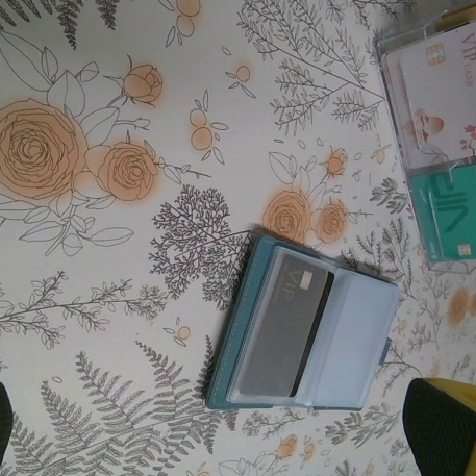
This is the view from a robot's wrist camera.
[request] How far away along the pointing direction is the dark grey card located at (289, 325) from the gripper fingertips? Round it. Use a full sentence.
[reply] The approach depth from the fingertips to the dark grey card located at (289, 325) is about 13 cm.
[request] how much further forward from fingertips to the teal card located at (461, 202)
Round it. Use a full sentence.
[reply] In the gripper's forward direction, the gap from the tips to the teal card located at (461, 202) measures 22 cm.
